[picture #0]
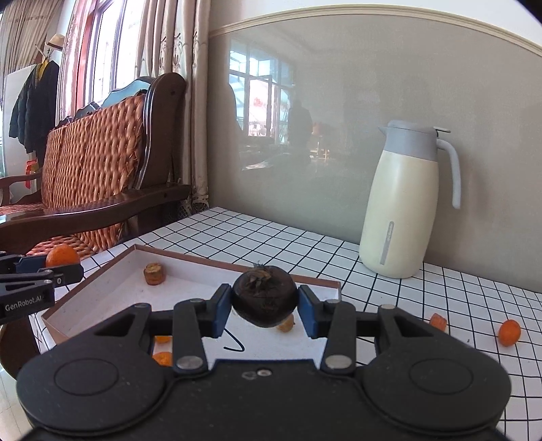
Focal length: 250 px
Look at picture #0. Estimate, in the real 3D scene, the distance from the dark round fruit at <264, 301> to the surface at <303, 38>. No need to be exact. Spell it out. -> Six hundred forty-one millimetres
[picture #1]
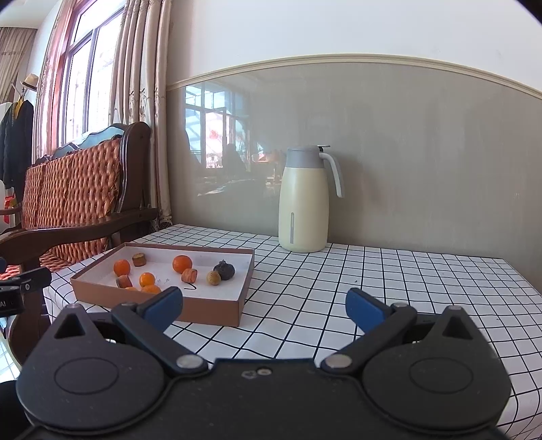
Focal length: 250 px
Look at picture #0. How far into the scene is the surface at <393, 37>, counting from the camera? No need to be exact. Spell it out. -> Three hundred eighty-three millimetres
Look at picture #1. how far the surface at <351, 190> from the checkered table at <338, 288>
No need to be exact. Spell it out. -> Three hundred forty-seven millimetres
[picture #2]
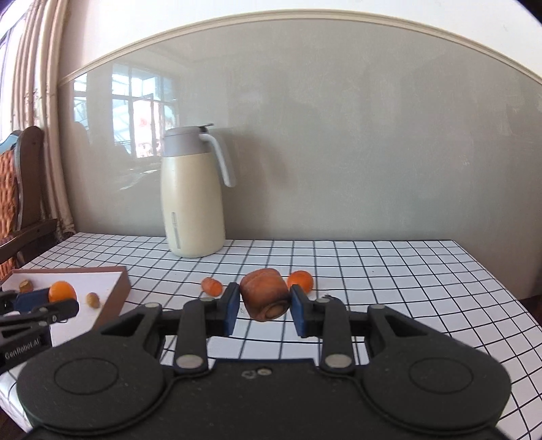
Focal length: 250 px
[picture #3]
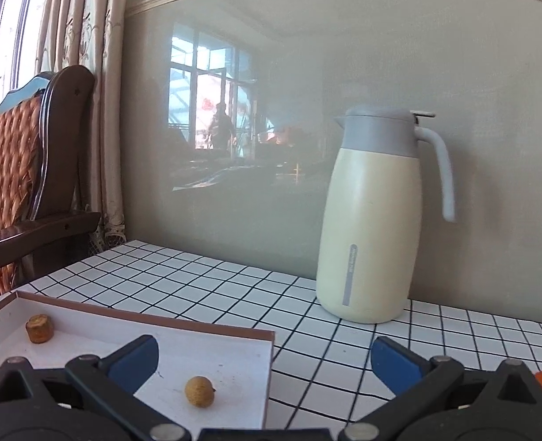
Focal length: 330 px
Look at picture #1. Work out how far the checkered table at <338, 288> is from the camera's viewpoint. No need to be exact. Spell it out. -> Four hundred seventy-seven millimetres
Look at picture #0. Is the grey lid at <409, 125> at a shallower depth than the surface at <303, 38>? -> Yes
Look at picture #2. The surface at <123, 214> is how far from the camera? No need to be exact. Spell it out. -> Seven hundred two millimetres
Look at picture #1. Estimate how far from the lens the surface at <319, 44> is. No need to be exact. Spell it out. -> Six hundred thirty-eight millimetres
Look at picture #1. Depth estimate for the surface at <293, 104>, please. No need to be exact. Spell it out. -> Seven hundred thirteen millimetres
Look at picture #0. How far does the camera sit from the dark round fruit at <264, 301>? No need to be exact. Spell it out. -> One hundred twenty-six millimetres
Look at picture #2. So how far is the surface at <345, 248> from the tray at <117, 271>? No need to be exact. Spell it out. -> Four hundred seventy-nine millimetres
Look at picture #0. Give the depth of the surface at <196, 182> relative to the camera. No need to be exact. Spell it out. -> Seven hundred fifty-five millimetres
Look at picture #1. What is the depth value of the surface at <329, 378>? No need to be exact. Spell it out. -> Fifty-one millimetres
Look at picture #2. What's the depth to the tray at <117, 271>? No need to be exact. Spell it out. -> Four hundred six millimetres
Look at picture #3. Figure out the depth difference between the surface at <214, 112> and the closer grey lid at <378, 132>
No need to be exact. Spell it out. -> Two hundred thirty-eight millimetres
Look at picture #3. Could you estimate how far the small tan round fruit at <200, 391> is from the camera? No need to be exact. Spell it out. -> Two hundred forty-nine millimetres
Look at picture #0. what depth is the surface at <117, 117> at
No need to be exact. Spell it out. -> Six hundred eighty-three millimetres
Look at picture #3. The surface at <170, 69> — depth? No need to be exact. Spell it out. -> Six hundred thirty-three millimetres
